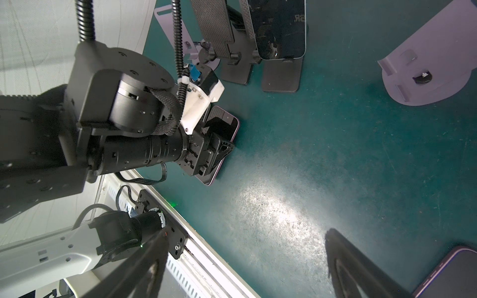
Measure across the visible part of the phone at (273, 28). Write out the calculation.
True size ≈ 6.8 cm
Endpoints: (253, 30), (305, 27)
Apparent size = √((305 - 253)² + (30 - 27)²) = 52 px
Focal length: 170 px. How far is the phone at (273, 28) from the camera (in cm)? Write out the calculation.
Depth = focal length · true size / apparent size = 170 · 6.8 / 52 = 22.2 cm
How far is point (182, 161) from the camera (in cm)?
26.2
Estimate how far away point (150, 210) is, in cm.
43.8
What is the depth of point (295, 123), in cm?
29.3
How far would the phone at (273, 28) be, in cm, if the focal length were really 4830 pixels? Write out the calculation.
Depth = focal length · true size / apparent size = 4830 · 6.8 / 52 = 631.6 cm
